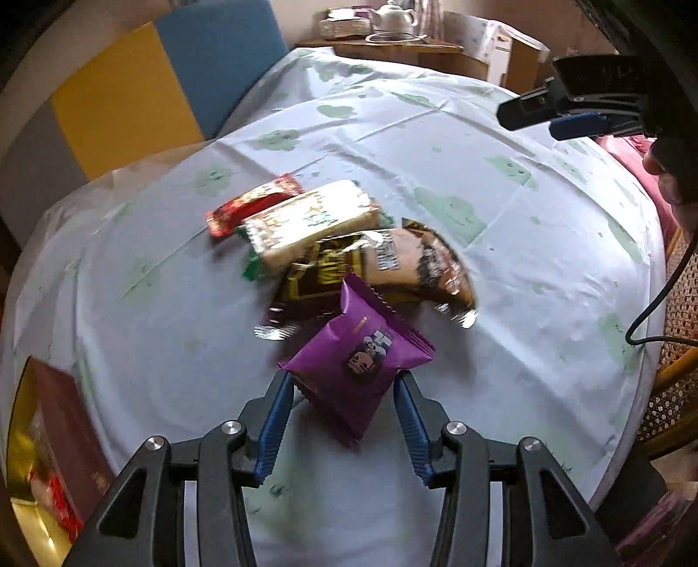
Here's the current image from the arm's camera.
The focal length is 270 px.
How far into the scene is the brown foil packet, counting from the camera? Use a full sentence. The camera sees the brown foil packet at a depth of 13.6 centimeters.
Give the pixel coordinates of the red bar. (257, 205)
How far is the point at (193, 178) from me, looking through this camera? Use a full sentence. In camera coordinates, the point at (193, 178) has a depth of 25.1 centimeters.
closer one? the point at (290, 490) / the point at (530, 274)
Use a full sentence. Of the point at (290, 490) and the point at (530, 274), the one in front from the camera's view is the point at (290, 490).
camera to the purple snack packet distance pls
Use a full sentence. The estimated depth of the purple snack packet from the camera is 11.0 centimeters.
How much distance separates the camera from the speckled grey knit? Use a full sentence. I don't see any speckled grey knit in this image.
